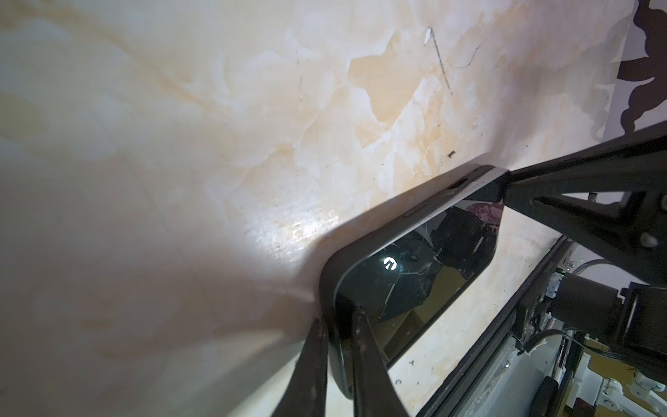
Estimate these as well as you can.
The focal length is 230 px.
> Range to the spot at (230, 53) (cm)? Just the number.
6.2
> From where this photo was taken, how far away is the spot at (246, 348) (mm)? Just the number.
81
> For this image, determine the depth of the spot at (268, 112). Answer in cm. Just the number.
7.1
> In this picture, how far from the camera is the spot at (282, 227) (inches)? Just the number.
3.2
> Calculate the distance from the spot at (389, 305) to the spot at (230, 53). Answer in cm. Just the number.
10.8
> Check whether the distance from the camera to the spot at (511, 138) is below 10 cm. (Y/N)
N.
